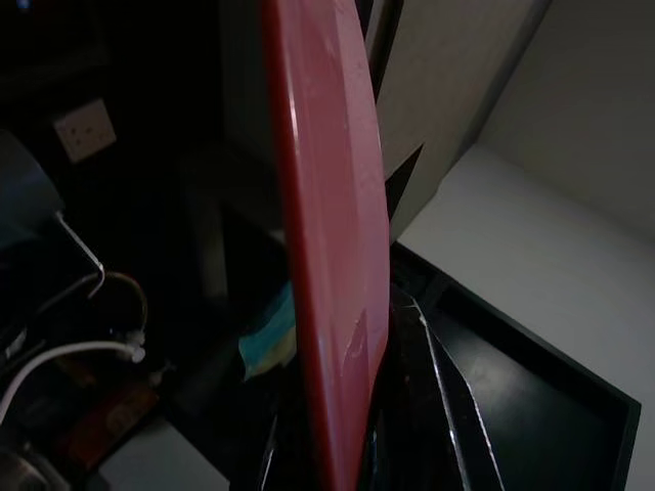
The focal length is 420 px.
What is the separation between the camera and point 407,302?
0.272 feet

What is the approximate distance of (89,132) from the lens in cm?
70.7

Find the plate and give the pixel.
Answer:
[328,256]

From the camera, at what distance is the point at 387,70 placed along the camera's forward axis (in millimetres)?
599

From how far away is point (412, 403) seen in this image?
6.4 centimetres

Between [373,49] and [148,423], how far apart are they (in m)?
0.906

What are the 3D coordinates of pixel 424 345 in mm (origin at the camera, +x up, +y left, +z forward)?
(-18, -16, 72)

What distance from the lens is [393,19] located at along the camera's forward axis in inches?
21.35

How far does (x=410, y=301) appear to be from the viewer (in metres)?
0.083

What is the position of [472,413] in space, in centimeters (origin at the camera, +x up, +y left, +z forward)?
(-2.6, -2.1, 6.3)

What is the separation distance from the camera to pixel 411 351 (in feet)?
0.233

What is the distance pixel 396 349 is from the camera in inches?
2.88
